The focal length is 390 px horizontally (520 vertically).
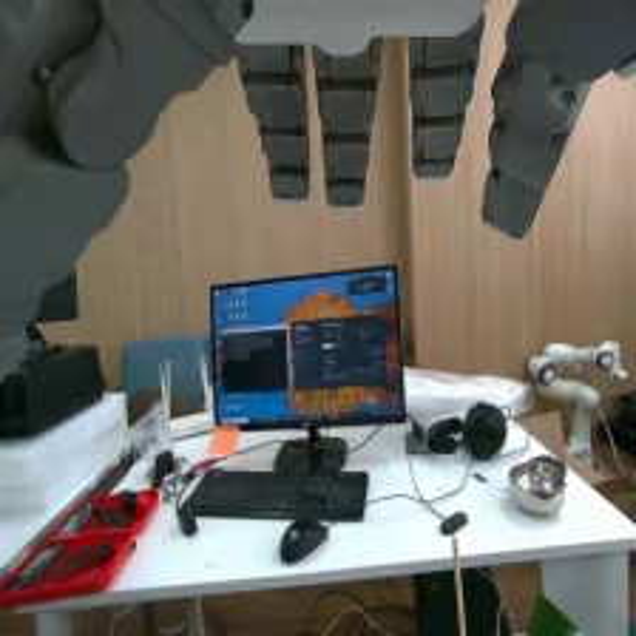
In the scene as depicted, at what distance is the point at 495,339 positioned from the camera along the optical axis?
2.627 meters

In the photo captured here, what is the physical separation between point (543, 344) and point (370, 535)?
2.455 meters

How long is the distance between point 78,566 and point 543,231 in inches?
114.94

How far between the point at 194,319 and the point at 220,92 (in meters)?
1.247

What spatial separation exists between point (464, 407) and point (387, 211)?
184.2cm

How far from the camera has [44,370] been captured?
1071 mm

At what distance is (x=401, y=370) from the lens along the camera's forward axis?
1.058m

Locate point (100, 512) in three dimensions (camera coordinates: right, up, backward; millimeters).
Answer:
(-545, -364, -949)

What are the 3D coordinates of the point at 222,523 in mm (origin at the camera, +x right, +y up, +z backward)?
(-229, -360, -892)

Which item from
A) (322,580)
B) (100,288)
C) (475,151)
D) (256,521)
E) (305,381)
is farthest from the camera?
(100,288)

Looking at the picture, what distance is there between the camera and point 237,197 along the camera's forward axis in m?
2.818

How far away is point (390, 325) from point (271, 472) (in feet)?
1.446

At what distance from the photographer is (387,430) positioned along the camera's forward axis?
124.4cm

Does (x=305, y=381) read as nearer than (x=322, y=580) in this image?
No

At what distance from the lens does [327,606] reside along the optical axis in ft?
5.607

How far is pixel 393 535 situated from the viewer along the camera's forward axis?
79.5 centimetres

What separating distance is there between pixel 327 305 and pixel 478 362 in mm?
1877

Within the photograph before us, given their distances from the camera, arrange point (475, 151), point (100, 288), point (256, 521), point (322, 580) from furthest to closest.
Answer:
point (100, 288)
point (475, 151)
point (256, 521)
point (322, 580)

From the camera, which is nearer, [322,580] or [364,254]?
[322,580]

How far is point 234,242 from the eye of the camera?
9.302ft

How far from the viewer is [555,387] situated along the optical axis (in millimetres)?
2443

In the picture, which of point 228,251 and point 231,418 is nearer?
point 231,418

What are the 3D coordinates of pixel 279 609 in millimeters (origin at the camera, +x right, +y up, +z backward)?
(-190, -983, -1723)
